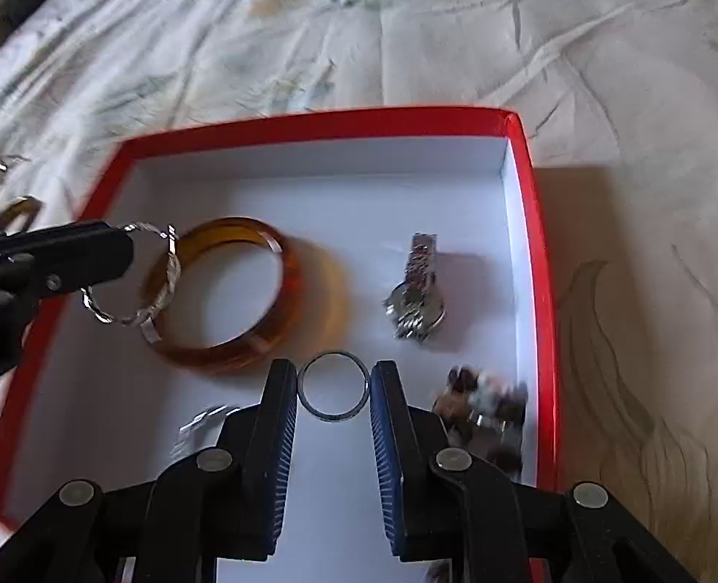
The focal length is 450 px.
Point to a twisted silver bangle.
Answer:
(132, 283)

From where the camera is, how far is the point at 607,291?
0.158 m

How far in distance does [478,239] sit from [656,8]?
288 millimetres

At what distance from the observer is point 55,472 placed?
16.2 centimetres

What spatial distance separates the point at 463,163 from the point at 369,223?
2.02 inches

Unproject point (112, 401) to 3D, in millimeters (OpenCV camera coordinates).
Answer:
(-111, 52, 180)

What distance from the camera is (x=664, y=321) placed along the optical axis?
146 mm

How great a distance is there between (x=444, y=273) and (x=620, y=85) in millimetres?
159

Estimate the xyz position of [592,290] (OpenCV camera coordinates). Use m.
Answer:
(0.091, 0.001, 0.160)

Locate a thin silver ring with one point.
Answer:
[332,397]

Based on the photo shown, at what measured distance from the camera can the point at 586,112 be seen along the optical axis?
202 mm

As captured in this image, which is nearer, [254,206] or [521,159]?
[521,159]

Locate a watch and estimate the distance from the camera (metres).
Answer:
[417, 294], 0.174 metres

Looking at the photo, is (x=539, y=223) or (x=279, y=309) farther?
(x=279, y=309)

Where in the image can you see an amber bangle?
(248, 294)

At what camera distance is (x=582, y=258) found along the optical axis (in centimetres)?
16.8

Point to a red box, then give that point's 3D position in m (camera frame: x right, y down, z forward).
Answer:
(531,272), at (0.060, -0.006, 0.150)

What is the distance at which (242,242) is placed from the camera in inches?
8.28

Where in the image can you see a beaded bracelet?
(483, 403)

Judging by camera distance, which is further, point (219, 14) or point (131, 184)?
point (219, 14)

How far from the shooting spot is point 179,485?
7.0 centimetres

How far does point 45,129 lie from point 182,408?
369mm

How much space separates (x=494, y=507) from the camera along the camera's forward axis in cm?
6.8
